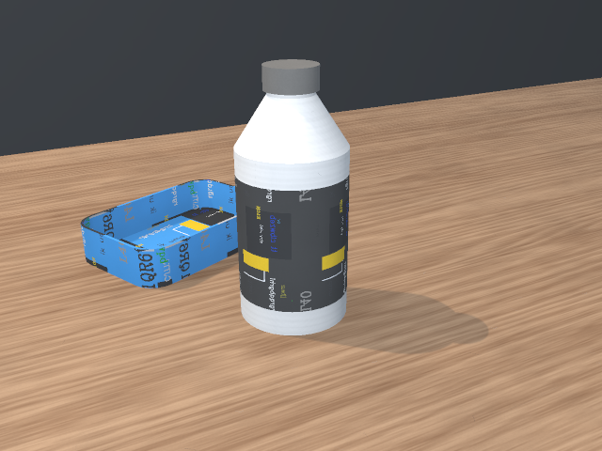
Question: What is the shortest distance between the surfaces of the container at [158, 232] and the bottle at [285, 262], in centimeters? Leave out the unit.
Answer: 4.8

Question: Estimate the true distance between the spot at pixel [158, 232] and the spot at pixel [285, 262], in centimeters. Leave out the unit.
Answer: 17.7

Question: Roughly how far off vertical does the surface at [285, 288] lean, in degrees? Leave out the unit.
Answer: 0

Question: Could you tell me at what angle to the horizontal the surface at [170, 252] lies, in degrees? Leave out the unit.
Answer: 90

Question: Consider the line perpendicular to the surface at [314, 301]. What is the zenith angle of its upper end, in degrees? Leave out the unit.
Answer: 90

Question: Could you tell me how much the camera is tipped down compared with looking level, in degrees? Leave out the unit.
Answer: 23

